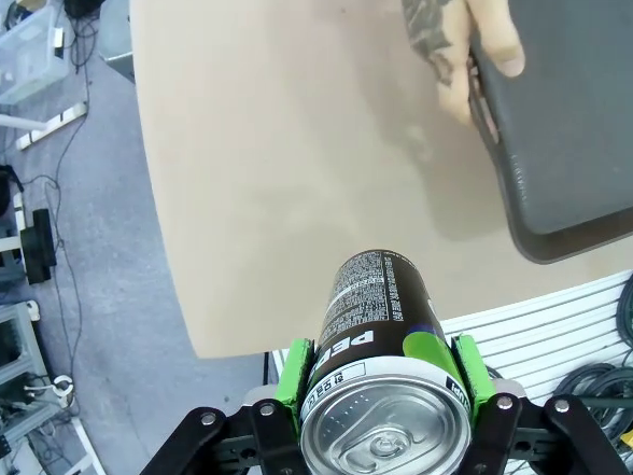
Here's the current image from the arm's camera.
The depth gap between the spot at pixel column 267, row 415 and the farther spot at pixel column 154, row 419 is 1.54 metres.
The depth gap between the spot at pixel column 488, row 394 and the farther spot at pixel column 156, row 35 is 0.40 metres.
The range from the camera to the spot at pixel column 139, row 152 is 1.48 metres.
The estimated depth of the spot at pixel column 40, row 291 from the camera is 1.67 metres.
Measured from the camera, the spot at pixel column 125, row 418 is 1.67 metres away.
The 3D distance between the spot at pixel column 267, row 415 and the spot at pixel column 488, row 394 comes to 0.06 metres.
